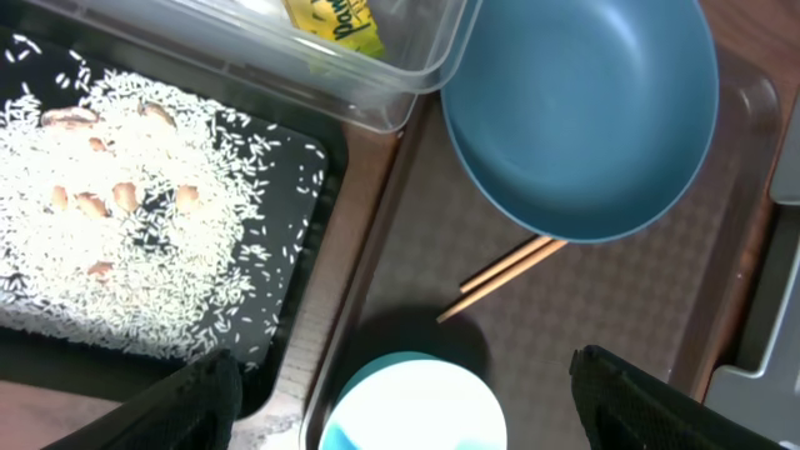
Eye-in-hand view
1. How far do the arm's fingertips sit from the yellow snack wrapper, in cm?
21.5
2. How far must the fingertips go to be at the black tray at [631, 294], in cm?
30.4
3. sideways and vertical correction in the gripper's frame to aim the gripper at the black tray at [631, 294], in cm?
right: 18.8 / down: 12.5
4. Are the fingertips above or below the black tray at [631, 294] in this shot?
below
